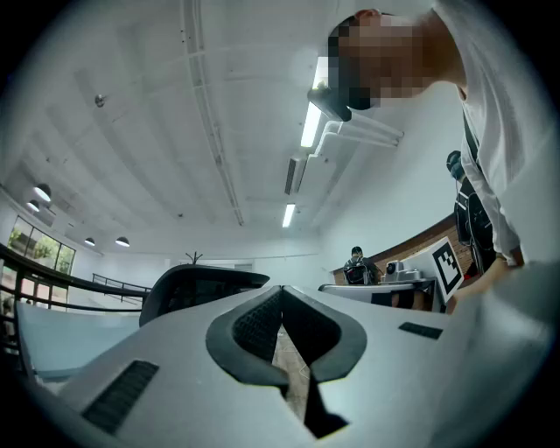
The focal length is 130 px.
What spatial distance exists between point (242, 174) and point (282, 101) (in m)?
1.840

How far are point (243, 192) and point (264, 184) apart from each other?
669 mm

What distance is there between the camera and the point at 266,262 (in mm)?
4649

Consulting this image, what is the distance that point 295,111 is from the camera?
1.947 meters

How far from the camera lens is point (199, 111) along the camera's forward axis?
5.233 ft

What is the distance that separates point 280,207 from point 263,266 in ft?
7.098

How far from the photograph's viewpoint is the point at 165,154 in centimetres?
222.9

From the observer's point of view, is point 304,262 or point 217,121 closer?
point 217,121

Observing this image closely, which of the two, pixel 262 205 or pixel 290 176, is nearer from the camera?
pixel 290 176

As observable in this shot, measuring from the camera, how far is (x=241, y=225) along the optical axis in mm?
4930

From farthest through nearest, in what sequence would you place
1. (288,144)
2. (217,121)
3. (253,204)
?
(253,204) → (288,144) → (217,121)

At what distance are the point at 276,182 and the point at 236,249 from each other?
275.9 centimetres

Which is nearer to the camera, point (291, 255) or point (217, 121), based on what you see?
point (217, 121)

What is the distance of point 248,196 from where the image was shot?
377.2 cm

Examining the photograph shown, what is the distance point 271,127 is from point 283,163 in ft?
2.863

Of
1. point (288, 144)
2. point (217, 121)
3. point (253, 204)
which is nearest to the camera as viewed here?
point (217, 121)

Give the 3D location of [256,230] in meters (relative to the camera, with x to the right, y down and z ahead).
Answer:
(-0.901, 0.293, 4.988)

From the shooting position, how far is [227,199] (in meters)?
3.774

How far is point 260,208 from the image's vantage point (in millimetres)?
4309

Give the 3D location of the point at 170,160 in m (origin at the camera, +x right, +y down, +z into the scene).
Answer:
(-2.568, -1.457, 2.389)

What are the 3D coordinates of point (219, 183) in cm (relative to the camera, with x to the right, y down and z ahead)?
(-161.5, -104.8, 323.5)

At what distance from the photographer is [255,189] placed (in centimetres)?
356.5

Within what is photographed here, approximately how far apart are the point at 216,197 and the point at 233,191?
27.71 inches
